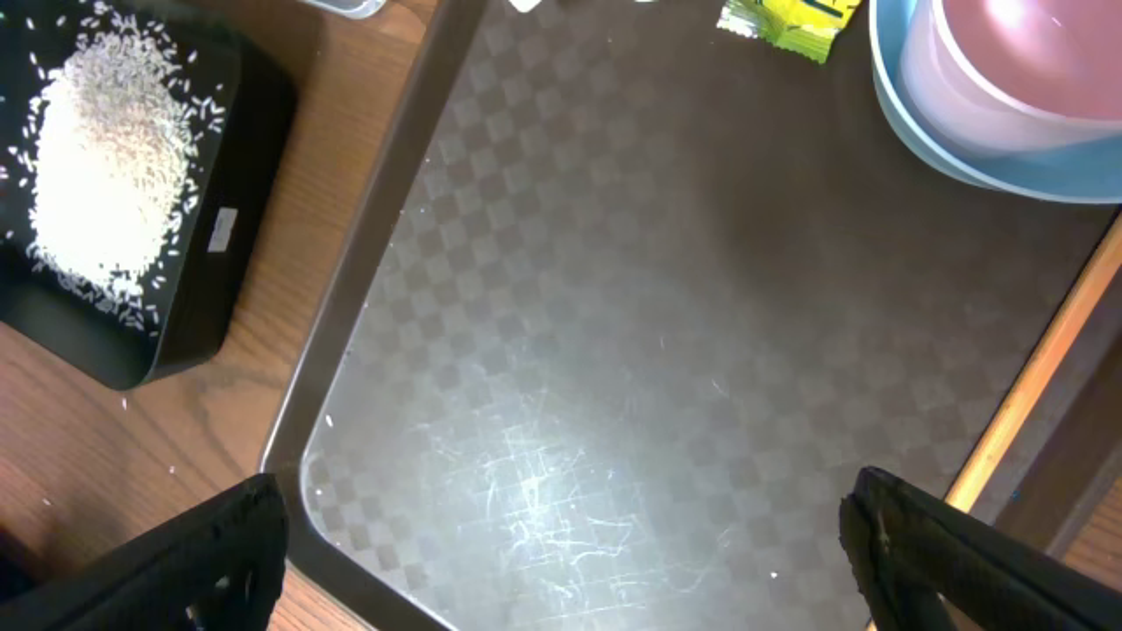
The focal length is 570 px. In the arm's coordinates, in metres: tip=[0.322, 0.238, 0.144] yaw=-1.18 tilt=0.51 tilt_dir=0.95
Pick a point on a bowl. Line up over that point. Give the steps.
Bowl: at (1073, 174)
Spot straight below the gripper: (658, 396)
Offset right in the image ≈ 0.122 m
Offset up in the image ≈ 0.075 m
Image right, in the arm's axes = (cos(yaw), sin(yaw)) = (cos(-1.18), sin(-1.18)) = (0.381, -0.925)
Image up, in the arm's axes = (-sin(yaw), cos(yaw)) = (0.925, 0.381)
Move = offset right × image right + offset up × image up = 0.122 × (0.381, -0.925) + 0.075 × (0.925, 0.381) = (0.116, -0.084) m
Target = tip + move = (0.322, 0.238) + (0.116, -0.084) = (0.438, 0.154) m
Length of the move = √(0.116² + (-0.084)²) = 0.143 m
Lined up already (within 0.02 m)? 0.143 ≥ 0.02, so no
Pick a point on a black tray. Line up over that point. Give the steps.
Black tray: at (127, 356)
Spot straight below the gripper: (658, 396)
Offset right in the image ≈ -0.287 m
Offset up in the image ≈ 0.009 m
Image right, in the arm's axes = (cos(yaw), sin(yaw)) = (cos(-1.18), sin(-1.18)) = (0.381, -0.925)
Image up, in the arm's axes = (-sin(yaw), cos(yaw)) = (0.925, 0.381)
Move = offset right × image right + offset up × image up = -0.287 × (0.381, -0.925) + 0.009 × (0.925, 0.381) = (-0.101, 0.269) m
Target = tip + move = (0.322, 0.238) + (-0.101, 0.269) = (0.221, 0.507) m
Length of the move = √((-0.101)² + 0.269²) = 0.287 m
Lined up already (within 0.02 m)? 0.287 ≥ 0.02, so no
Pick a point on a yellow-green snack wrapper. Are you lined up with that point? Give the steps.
Yellow-green snack wrapper: at (800, 25)
Spot straight below the gripper: (658, 396)
Offset right in the image ≈ 0.054 m
Offset up in the image ≈ 0.144 m
Image right, in the arm's axes = (cos(yaw), sin(yaw)) = (cos(-1.18), sin(-1.18)) = (0.381, -0.925)
Image up, in the arm's axes = (-sin(yaw), cos(yaw)) = (0.925, 0.381)
Move = offset right × image right + offset up × image up = 0.054 × (0.381, -0.925) + 0.144 × (0.925, 0.381) = (0.154, 0.005) m
Target = tip + move = (0.322, 0.238) + (0.154, 0.005) = (0.476, 0.243) m
Length of the move = √(0.154² + 0.005²) = 0.154 m
Lined up (within 0.02 m)? 0.154 ≥ 0.02, so no
